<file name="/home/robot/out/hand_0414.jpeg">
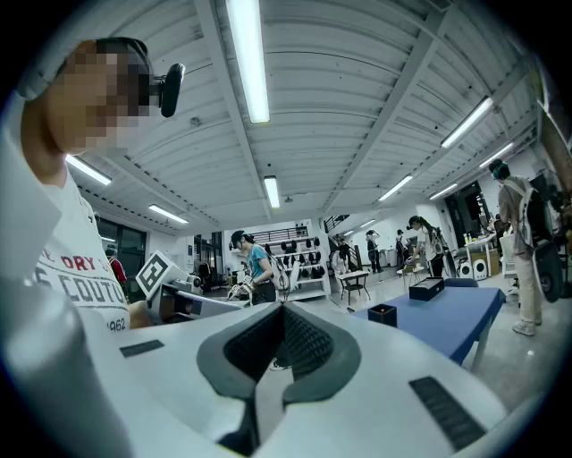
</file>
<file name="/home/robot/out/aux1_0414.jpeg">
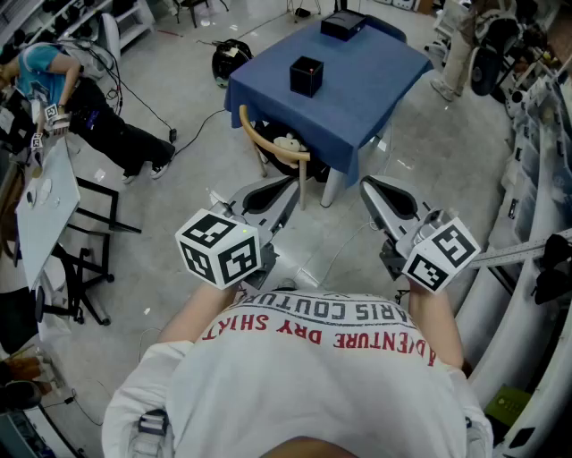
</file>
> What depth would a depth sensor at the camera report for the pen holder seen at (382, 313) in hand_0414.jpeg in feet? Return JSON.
{"value_ft": 1.3}
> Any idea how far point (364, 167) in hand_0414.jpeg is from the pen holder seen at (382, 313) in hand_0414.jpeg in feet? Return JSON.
{"value_ft": 9.8}
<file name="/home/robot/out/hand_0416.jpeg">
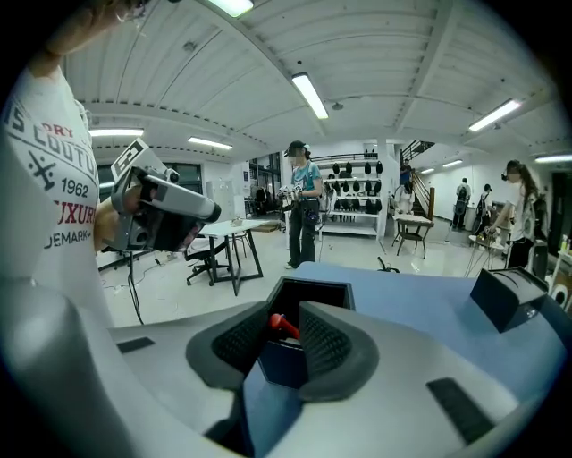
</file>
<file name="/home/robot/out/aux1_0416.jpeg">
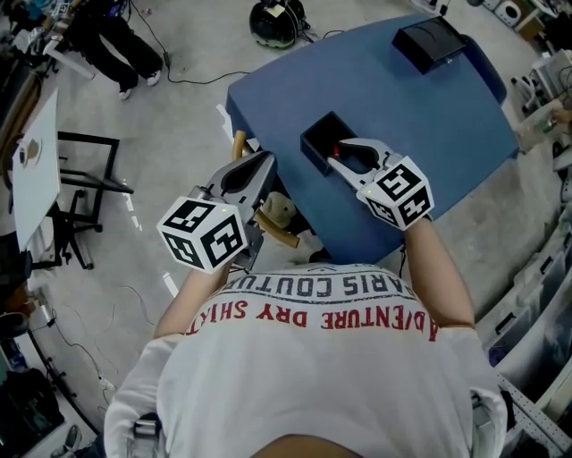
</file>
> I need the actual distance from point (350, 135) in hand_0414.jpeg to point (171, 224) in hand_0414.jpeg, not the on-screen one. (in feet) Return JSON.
{"value_ft": 16.0}
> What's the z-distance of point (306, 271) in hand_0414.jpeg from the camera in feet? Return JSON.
{"value_ft": 12.0}
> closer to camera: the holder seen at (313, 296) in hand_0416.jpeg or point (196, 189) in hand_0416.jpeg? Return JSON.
{"value": "holder seen at (313, 296) in hand_0416.jpeg"}
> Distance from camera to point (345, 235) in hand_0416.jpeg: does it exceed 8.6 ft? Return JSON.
{"value": true}
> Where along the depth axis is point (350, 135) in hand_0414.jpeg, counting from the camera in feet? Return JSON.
{"value_ft": 5.7}
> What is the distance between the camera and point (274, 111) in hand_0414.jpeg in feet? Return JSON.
{"value_ft": 4.2}
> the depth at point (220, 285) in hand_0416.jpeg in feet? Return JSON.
{"value_ft": 4.9}
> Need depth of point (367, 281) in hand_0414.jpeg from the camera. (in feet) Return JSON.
{"value_ft": 12.6}
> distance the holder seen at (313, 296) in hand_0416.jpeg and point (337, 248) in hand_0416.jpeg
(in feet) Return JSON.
{"value_ft": 8.6}
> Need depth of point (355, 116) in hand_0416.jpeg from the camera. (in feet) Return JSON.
{"value_ft": 7.0}
